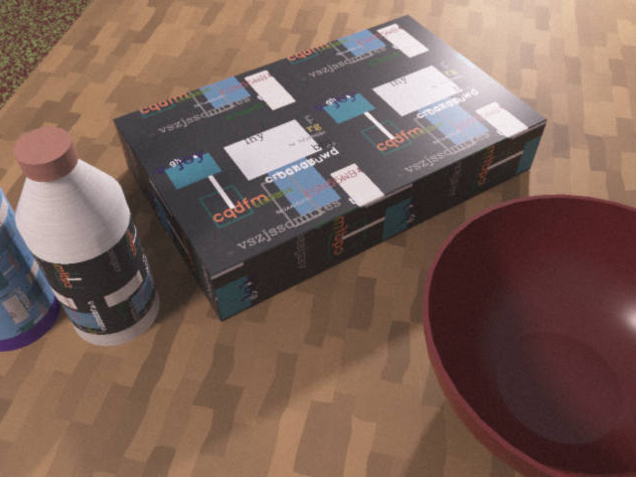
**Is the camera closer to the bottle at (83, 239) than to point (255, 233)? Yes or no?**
yes

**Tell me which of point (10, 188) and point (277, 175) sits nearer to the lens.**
point (277, 175)

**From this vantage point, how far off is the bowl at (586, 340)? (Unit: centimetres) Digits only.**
43.2

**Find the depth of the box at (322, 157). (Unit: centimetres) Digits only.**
47.7

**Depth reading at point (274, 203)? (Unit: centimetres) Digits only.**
44.7

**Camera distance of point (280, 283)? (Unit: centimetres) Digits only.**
45.6

